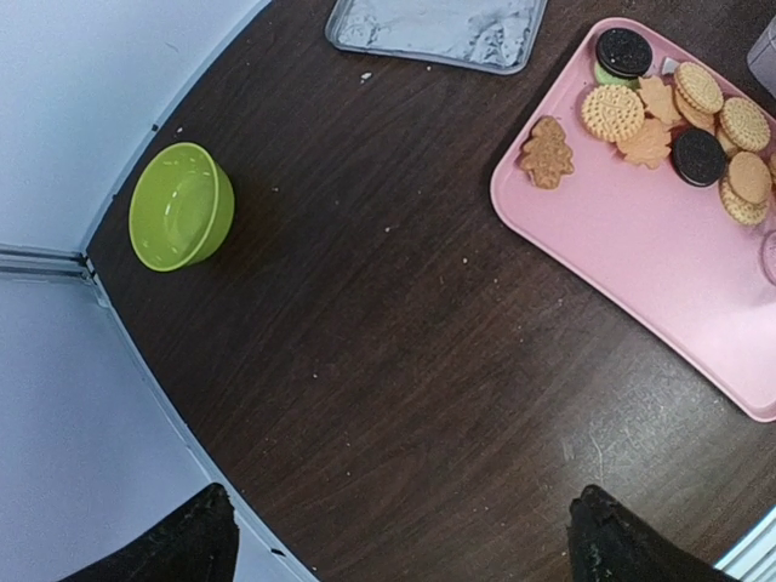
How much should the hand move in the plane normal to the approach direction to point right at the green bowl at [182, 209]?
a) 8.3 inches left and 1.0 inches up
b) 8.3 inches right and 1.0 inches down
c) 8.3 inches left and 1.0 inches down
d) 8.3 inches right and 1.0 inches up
a) 8.3 inches left and 1.0 inches up
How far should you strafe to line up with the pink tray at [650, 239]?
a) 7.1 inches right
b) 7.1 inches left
a) 7.1 inches right
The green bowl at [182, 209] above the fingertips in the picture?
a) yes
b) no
a) yes
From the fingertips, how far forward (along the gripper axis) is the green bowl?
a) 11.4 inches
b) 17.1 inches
a) 11.4 inches
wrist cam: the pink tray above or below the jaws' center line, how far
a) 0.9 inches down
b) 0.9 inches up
b) 0.9 inches up
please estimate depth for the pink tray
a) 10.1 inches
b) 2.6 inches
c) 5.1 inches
a) 10.1 inches
